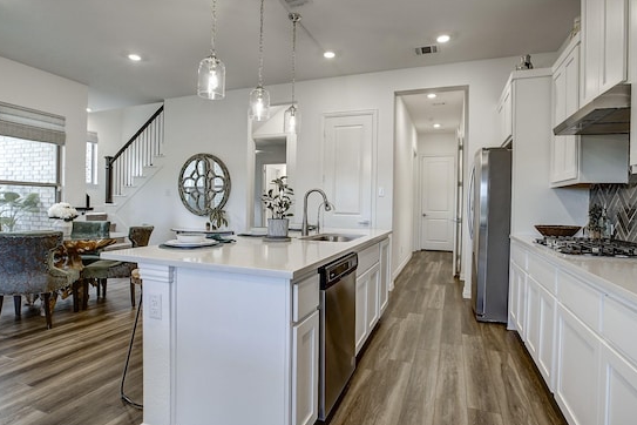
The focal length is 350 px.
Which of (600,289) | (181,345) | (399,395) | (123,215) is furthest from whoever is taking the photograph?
(123,215)

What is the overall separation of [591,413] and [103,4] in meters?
4.41

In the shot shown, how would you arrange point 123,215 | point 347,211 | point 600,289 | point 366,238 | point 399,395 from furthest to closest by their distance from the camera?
point 123,215
point 347,211
point 366,238
point 399,395
point 600,289

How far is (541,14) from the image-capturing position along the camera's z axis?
3174 mm

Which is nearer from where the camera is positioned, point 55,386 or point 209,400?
point 209,400

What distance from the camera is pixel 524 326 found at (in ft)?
8.80

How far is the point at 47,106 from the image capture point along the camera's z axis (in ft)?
16.3

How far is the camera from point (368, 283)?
8.91ft

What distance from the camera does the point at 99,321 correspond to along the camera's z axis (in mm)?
3367

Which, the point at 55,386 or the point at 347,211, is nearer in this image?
the point at 55,386

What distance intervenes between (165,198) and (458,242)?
5.04 m

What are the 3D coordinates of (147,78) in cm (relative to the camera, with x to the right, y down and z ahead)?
(-248, -195, 511)

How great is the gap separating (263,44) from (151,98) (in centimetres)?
314

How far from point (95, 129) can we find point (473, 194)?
26.3 feet

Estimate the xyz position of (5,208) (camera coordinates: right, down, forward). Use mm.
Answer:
(-4092, -58, 4663)

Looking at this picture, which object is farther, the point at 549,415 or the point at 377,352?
the point at 377,352

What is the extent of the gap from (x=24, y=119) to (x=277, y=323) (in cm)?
526

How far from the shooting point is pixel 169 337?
65.1 inches

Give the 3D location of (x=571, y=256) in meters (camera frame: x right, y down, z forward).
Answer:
(1.34, 0.23, 1.85)

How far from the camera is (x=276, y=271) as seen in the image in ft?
4.56

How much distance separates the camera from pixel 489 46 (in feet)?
12.6

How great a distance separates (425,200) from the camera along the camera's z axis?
862 centimetres

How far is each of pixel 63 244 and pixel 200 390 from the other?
2797 mm
